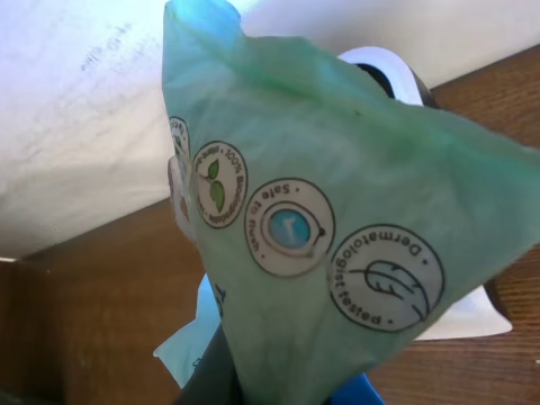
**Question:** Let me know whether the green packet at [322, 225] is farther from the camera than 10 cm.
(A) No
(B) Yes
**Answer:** (A) No

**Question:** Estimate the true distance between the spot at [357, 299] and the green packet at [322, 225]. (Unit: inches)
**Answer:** 0.5 in

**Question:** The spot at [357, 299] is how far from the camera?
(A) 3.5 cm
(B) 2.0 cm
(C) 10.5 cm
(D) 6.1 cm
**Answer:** (D) 6.1 cm

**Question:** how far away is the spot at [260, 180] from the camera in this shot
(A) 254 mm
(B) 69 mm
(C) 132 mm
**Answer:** (B) 69 mm

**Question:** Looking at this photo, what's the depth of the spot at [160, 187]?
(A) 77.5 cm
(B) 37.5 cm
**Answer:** (B) 37.5 cm

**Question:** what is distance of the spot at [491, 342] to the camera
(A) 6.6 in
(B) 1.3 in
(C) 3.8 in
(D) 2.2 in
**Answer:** (A) 6.6 in

